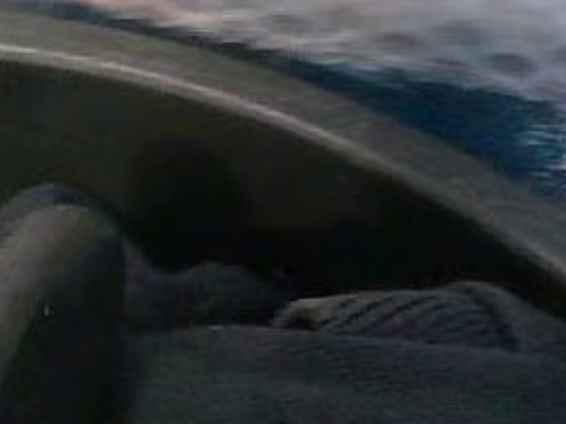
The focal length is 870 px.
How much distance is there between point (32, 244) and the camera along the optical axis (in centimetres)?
8.7

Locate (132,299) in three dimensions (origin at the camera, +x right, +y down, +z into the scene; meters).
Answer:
(-0.019, 0.011, 0.112)

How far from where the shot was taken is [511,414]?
0.09 m

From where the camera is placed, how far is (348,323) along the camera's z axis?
10.4cm

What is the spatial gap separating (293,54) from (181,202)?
0.099 feet

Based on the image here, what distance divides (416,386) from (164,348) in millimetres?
29

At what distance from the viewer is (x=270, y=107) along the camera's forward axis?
13.1 centimetres

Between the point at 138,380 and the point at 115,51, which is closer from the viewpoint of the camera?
the point at 138,380

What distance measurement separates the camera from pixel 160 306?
11.3 centimetres

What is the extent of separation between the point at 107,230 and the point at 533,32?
6.8cm

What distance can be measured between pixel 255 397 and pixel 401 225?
47 millimetres

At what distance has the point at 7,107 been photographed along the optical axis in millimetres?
141

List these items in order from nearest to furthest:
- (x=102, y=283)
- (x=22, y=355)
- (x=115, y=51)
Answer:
(x=22, y=355), (x=102, y=283), (x=115, y=51)

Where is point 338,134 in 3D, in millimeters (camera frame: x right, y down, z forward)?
(8, -12, 129)

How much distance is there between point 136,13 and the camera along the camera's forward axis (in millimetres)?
138

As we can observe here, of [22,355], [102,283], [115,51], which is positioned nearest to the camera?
[22,355]

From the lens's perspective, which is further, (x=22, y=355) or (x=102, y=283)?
(x=102, y=283)

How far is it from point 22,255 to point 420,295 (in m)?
0.05

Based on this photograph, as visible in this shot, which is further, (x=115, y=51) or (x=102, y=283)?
(x=115, y=51)

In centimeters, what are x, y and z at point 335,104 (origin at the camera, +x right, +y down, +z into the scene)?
(0.8, -1.7, 13.2)

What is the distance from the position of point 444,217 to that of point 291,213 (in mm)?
25

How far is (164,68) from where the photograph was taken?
134 millimetres

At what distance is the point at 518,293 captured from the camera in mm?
120
